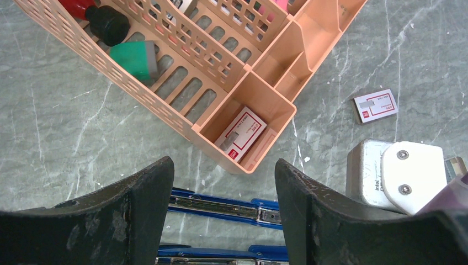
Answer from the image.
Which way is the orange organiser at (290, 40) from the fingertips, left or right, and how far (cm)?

right by 7.1 cm

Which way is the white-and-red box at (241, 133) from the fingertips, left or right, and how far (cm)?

right by 1.5 cm

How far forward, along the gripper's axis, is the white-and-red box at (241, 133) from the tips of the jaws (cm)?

10.8 cm

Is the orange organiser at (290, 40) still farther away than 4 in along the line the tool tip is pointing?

yes

